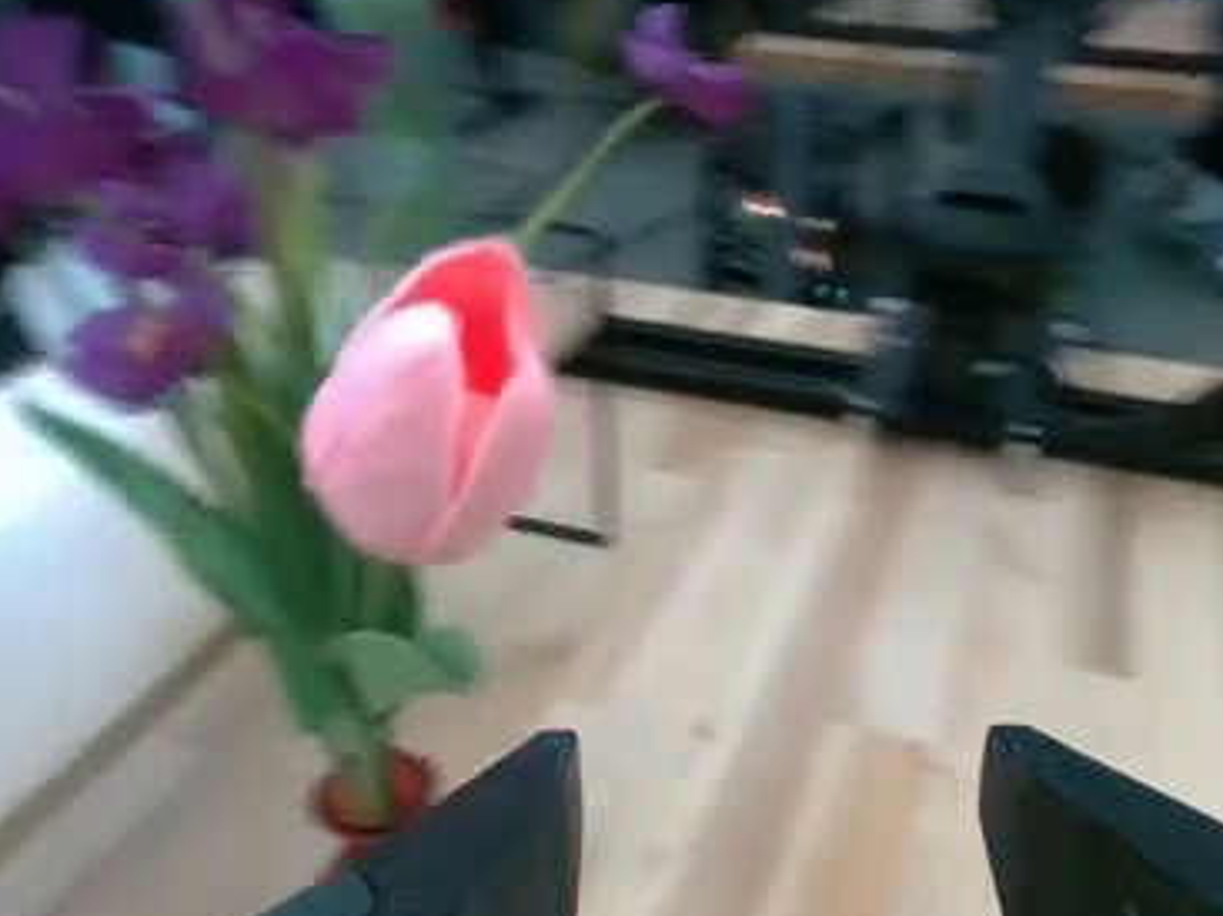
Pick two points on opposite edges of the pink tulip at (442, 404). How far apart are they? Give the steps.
Physical size ≈ 3.0 cm
Edges: (360, 321), (532, 494)
Size in the image = √((532 - 360)² + (494 - 321)²) = 244 px
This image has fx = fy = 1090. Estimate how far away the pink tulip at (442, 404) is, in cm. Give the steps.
Depth = focal length × physical size / size in the image = 1090 × 3.0 / 244 = 13.4 cm
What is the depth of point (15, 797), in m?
0.275
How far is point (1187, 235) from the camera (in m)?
3.378
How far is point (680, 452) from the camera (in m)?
0.729
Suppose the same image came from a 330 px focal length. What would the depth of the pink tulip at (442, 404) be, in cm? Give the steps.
Depth = focal length × physical size / size in the image = 330 × 3.0 / 244 = 4.1 cm
